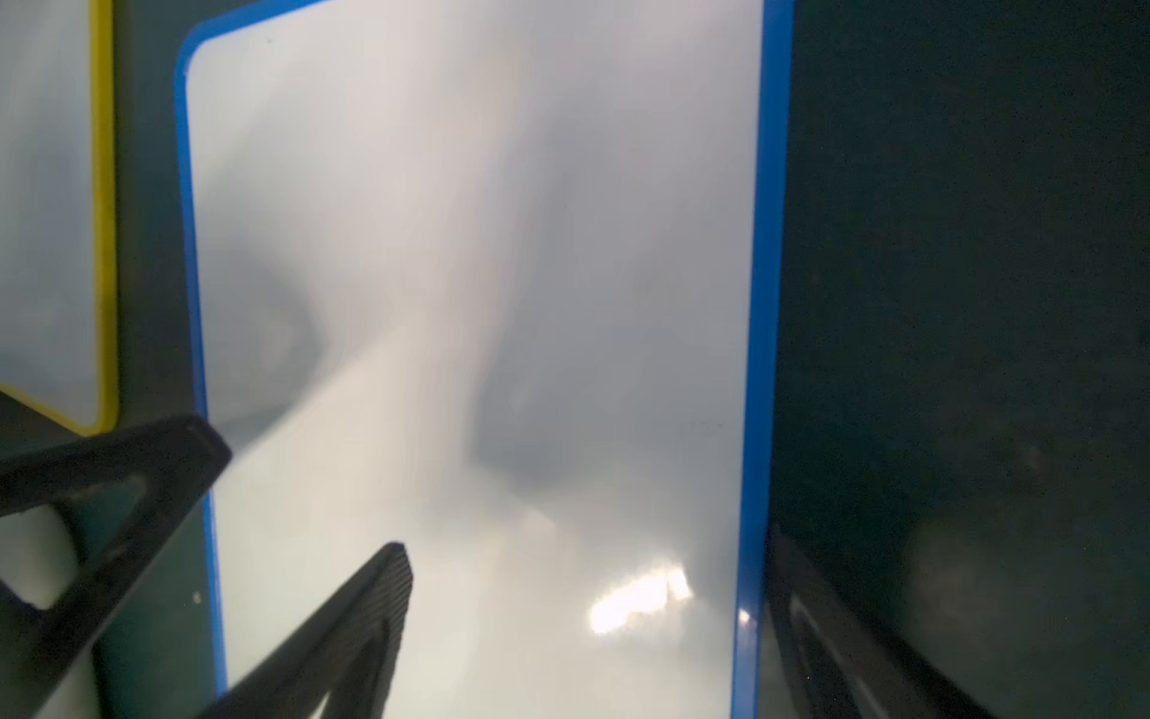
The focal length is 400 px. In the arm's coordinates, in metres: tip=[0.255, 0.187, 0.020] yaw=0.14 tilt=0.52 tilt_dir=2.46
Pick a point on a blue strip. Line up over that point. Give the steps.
Blue strip: pixel (760, 462)
Spot straight below the gripper: (597, 535)
Offset right in the picture ≈ 0.040 m
Offset up in the picture ≈ 0.025 m
Picture right, in the arm's axes = (cos(yaw), sin(yaw)) = (cos(0.14), sin(0.14)) = (0.990, 0.140)
Picture up, in the arm's axes = (-sin(yaw), cos(yaw)) = (-0.140, 0.990)
Move = offset right × picture right + offset up × picture up = 0.040 × (0.990, 0.140) + 0.025 × (-0.140, 0.990) = (0.036, 0.030) m
Target = tip + move = (0.255, 0.187) + (0.036, 0.030) = (0.291, 0.217) m
Length of the move = √(0.036² + 0.030²) = 0.047 m
Lined up before moving (within 0.02 m)? 0.047 ≥ 0.02, so no
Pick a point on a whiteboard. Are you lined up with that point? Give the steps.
Whiteboard: pixel (469, 203)
Spot straight below the gripper: (597, 535)
Offset right in the picture ≈ -0.038 m
Offset up in the picture ≈ 0.085 m
Picture right, in the arm's axes = (cos(yaw), sin(yaw)) = (cos(0.14), sin(0.14)) = (0.990, 0.140)
Picture up, in the arm's axes = (-sin(yaw), cos(yaw)) = (-0.140, 0.990)
Move = offset right × picture right + offset up × picture up = -0.038 × (0.990, 0.140) + 0.085 × (-0.140, 0.990) = (-0.050, 0.079) m
Target = tip + move = (0.255, 0.187) + (-0.050, 0.079) = (0.205, 0.266) m
Length of the move = √((-0.050)² + 0.079²) = 0.093 m
Lined up (within 0.02 m)? 0.093 ≥ 0.02, so no
